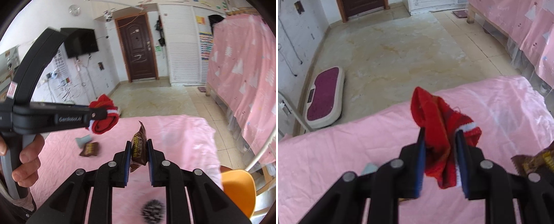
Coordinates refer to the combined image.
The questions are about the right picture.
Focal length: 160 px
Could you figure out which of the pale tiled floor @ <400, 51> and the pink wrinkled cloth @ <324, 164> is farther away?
I think the pale tiled floor.

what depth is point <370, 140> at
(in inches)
Point <370, 140> sits about 10in away.

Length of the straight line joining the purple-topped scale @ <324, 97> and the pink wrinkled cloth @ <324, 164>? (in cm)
approx 117cm

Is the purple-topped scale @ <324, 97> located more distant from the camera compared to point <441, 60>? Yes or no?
No.

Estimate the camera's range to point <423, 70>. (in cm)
139cm.

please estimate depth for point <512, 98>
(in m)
Looks like 0.24m.

